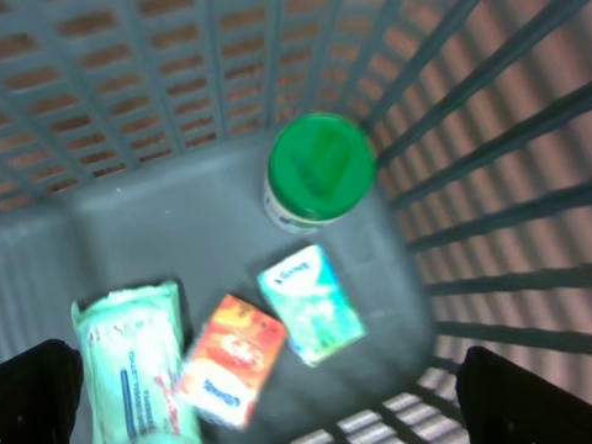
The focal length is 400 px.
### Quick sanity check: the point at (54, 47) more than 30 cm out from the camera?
No

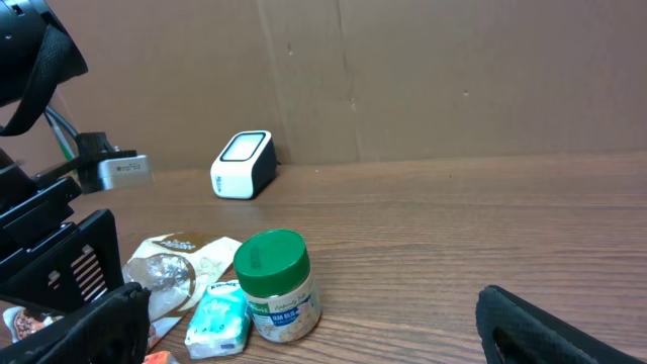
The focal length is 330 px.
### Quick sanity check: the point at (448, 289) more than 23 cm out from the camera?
Yes

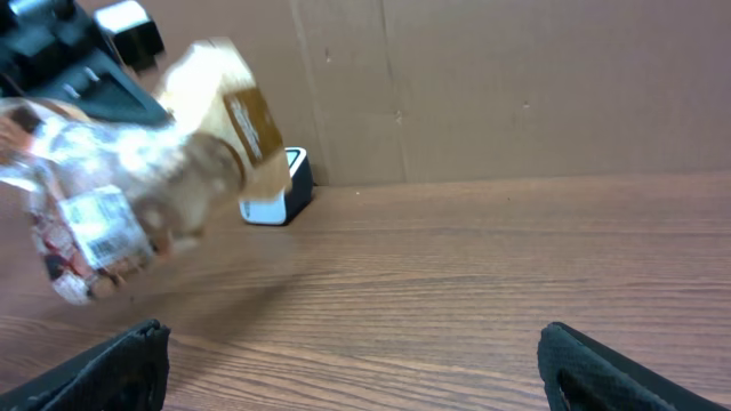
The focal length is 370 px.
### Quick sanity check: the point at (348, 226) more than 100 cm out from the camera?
No

